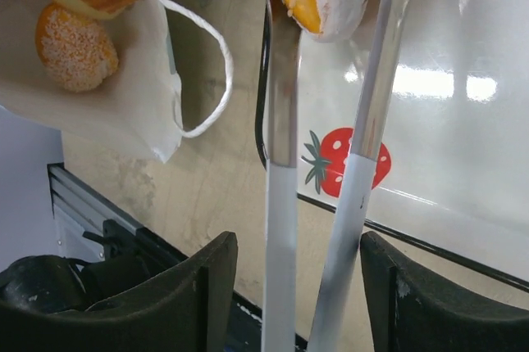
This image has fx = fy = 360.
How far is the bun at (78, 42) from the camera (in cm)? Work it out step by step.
Actual size ≈ 5.6 cm
Endpoints: (42, 61), (104, 30)
Size in pixels = √((104 − 42)² + (61 − 30)²) = 69 px
Depth = focal length × actual size ÷ size in pixels = 360 × 5.6 ÷ 69 = 29.2 cm
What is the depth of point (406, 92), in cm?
19.7
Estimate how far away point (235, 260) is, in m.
0.142
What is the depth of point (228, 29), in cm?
27.2
